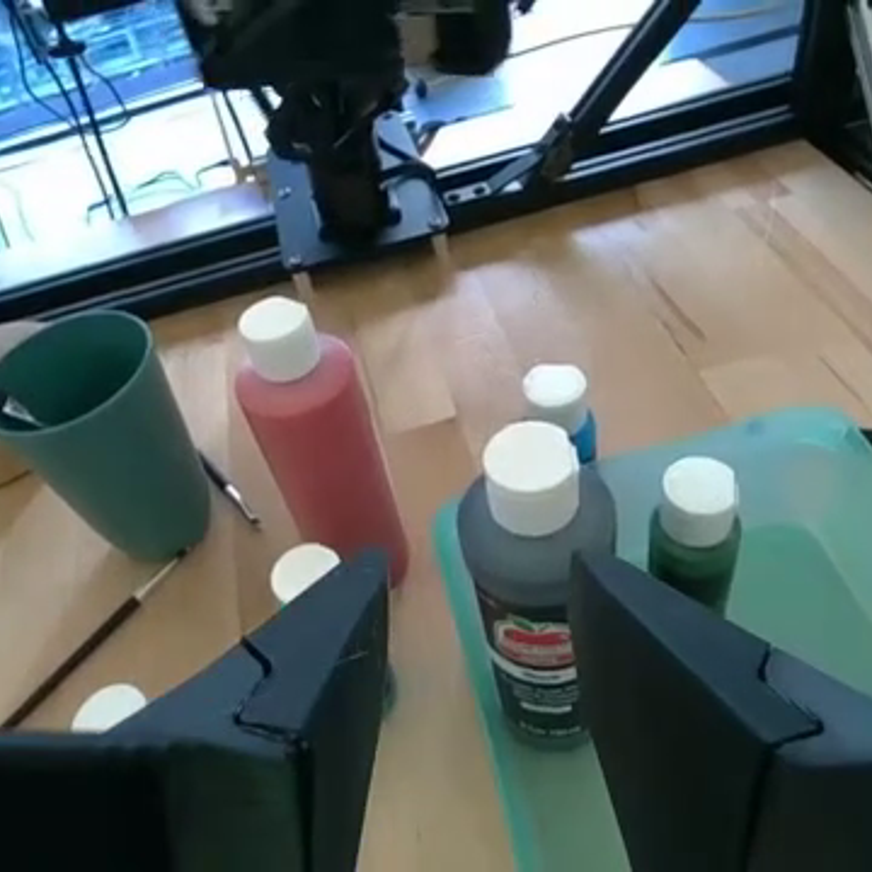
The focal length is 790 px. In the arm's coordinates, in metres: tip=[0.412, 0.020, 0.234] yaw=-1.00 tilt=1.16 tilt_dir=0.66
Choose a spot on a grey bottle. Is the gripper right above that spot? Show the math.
Grey bottle: at (531, 577)
Spot straight below the gripper: below the image
Offset right in the image ~ 0.008 m
Offset up in the image ~ 0.075 m
Image right, in the arm's axes = (cos(yaw), sin(yaw)) = (cos(-1.00), sin(-1.00)) = (0.540, -0.841)
Image up, in the arm's axes = (-sin(yaw), cos(yaw)) = (0.841, 0.540)
Move = offset right * image right + offset up * image up = 0.008 * (0.540, -0.841) + 0.075 * (0.841, 0.540) = (0.067, 0.034) m
Goal = tip + move = (0.412, 0.020) + (0.067, 0.034) = (0.479, 0.054) m
Length of the move = sqrt(0.067**2 + 0.034**2) = 0.075 m
Lined up (within 0.02 m)? 0.075 >= 0.02, so no
